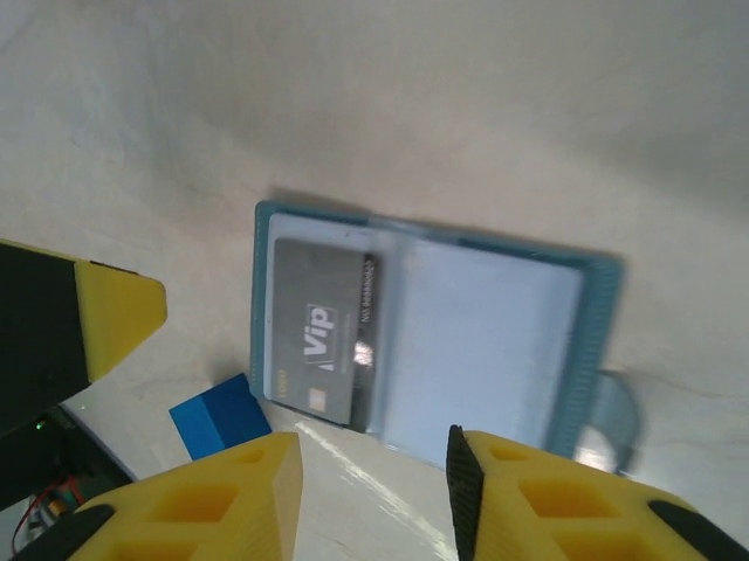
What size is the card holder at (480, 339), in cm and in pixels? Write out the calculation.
Physical size: about 15.6 cm
Edge pixels: (251, 311), (599, 373)
Size in the image = sqrt((599 - 251)^2 + (373 - 311)^2) = 353 px
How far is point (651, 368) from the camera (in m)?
0.157
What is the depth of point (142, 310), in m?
0.153
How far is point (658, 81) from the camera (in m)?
0.140
